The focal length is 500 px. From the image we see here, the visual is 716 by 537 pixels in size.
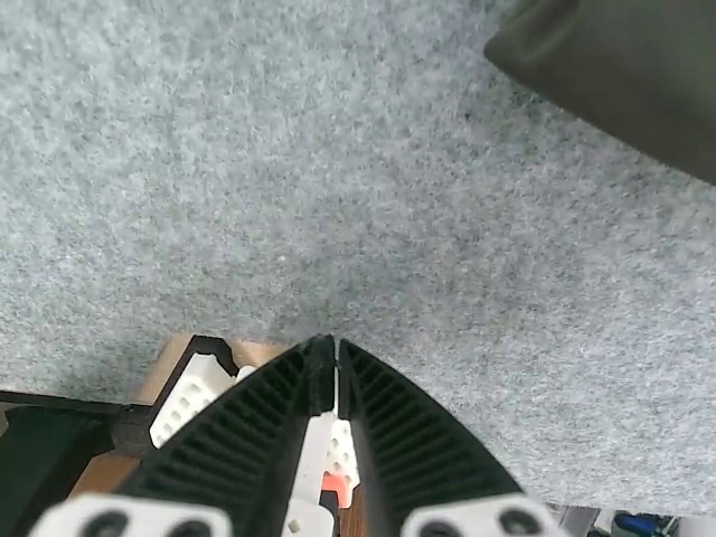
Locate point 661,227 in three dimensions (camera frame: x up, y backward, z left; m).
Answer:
(0.015, -0.178, -0.103)

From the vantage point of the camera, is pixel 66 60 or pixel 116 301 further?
pixel 116 301

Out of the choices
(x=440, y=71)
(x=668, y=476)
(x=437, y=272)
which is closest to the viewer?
(x=440, y=71)

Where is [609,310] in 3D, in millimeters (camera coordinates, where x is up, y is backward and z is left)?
(-16, -199, -94)

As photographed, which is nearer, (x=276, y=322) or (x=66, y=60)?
(x=66, y=60)

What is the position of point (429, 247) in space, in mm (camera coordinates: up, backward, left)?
(8, -190, -23)

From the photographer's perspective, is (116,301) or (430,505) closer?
(430,505)

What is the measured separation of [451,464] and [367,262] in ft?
0.375

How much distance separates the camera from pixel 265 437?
0.097m

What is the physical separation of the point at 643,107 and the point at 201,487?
0.123m

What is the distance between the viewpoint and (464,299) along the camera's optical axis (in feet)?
0.663

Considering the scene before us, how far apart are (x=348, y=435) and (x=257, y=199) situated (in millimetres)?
114

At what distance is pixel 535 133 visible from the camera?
16.4cm

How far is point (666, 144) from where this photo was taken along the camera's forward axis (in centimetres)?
12.4

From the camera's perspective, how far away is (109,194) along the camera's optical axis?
0.624 ft

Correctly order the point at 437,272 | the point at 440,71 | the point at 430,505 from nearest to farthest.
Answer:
1. the point at 430,505
2. the point at 440,71
3. the point at 437,272

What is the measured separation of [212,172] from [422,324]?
0.335 feet

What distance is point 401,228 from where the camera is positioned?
187mm

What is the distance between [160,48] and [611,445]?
251 mm

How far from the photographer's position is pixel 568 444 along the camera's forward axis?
24.3cm

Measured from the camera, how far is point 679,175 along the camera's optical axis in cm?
16.8

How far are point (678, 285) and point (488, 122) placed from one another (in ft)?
0.322

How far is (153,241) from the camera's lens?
0.200 m
